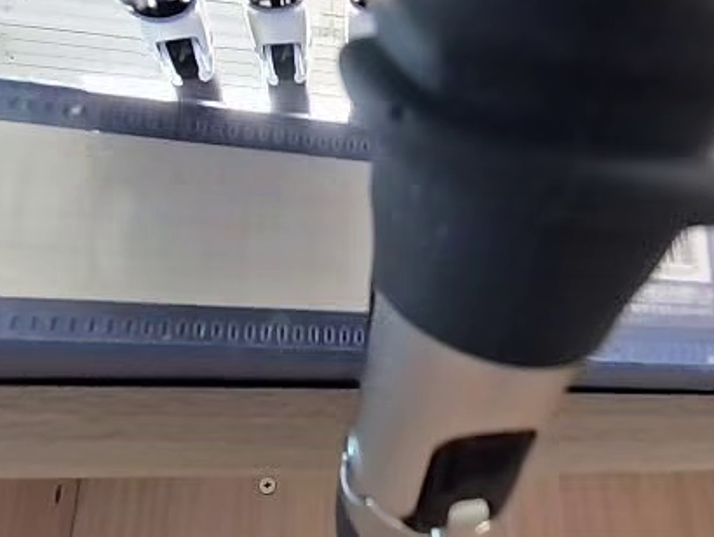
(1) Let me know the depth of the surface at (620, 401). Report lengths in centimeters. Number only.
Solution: 11.9
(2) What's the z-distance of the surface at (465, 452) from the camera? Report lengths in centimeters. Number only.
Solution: 7.9
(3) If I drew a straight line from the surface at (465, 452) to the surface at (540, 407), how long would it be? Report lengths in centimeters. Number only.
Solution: 1.3
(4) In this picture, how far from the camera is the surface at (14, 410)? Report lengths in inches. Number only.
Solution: 3.8
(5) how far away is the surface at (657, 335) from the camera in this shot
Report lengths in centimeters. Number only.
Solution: 10.8
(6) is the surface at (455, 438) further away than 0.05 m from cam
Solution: Yes
